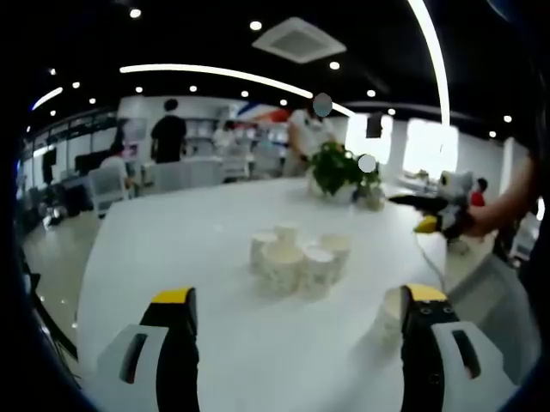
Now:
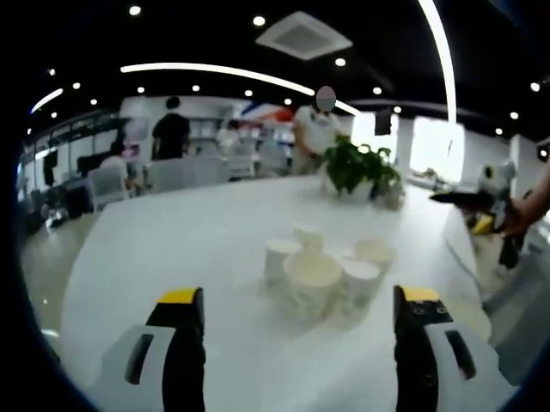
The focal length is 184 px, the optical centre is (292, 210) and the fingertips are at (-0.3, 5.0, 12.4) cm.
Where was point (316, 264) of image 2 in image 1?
[288, 251]
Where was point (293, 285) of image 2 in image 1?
[269, 266]
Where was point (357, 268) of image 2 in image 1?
[316, 253]
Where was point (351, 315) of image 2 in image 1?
[310, 288]
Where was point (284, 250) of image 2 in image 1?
[264, 239]
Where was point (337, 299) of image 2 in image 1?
[300, 276]
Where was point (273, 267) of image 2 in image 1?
[256, 253]
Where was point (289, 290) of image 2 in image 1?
[266, 268]
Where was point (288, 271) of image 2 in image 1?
[266, 255]
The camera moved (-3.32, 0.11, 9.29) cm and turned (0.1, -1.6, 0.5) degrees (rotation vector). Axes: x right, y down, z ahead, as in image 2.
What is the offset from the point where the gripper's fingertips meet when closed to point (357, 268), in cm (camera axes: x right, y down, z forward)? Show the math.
Same point in image 1: (316, 253)
Lens distortion: too large to triangulate
Depth by eye ≈ 22.0 cm
Right of the camera ≈ 8.3 cm
Down from the camera ≈ 7.4 cm
From the fingertips = (right, down, depth) − fingertips = (8.3, 7.4, 22.0) − (-0.3, 5.0, 12.4) = (8.6, 2.4, 9.6) cm
If I closed now, would that point be between the fingertips? no
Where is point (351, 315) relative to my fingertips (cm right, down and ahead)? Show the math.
Same point in image 1: (310, 288)
Lens distortion: too large to triangulate
Depth by eye ≈ 21.8 cm
Right of the camera ≈ 8.2 cm
Down from the camera ≈ 14.7 cm
From the fingertips = (right, down, depth) − fingertips = (8.2, 14.7, 21.8) − (-0.3, 5.0, 12.4) = (8.5, 9.7, 9.4) cm
If I closed now, would that point be between the fingertips? no
